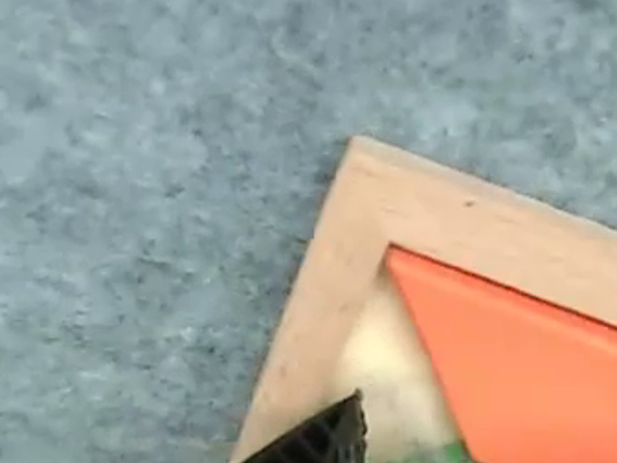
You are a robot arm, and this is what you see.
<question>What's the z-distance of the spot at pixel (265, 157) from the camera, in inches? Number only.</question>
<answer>4.4</answer>
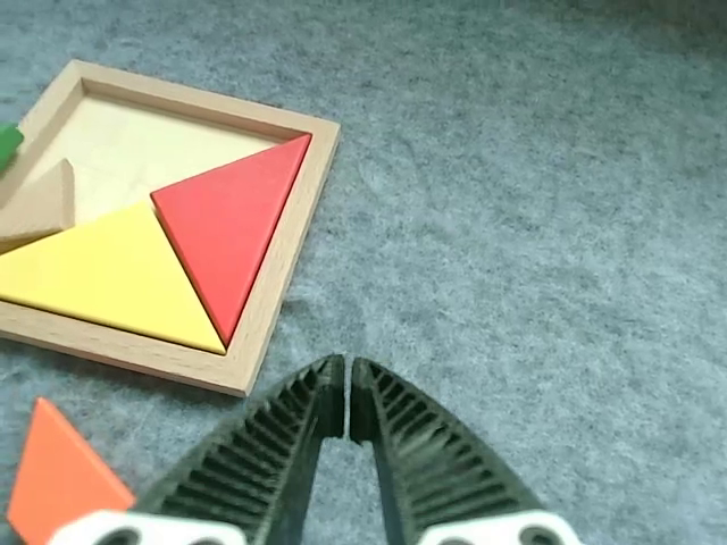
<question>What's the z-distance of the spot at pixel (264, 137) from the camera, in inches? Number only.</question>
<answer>8.7</answer>
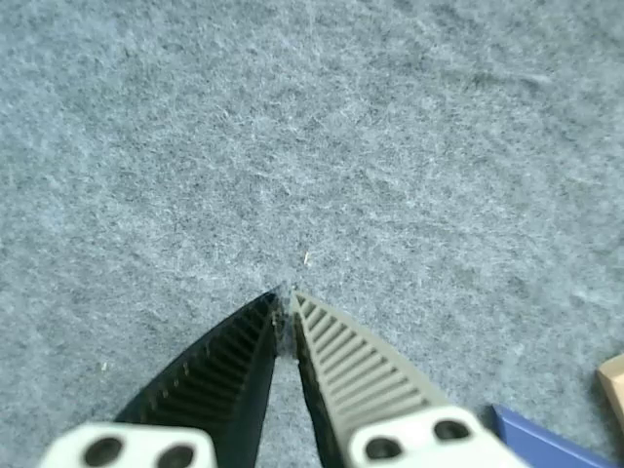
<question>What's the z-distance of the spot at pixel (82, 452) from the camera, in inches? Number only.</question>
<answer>2.7</answer>
